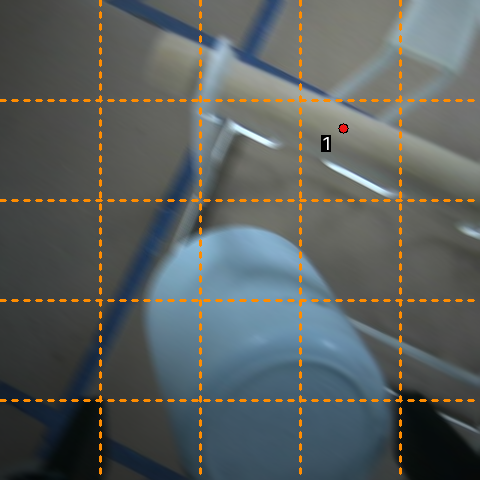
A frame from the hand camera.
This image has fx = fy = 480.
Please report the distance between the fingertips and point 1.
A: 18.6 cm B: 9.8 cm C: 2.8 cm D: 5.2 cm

B: 9.8 cm

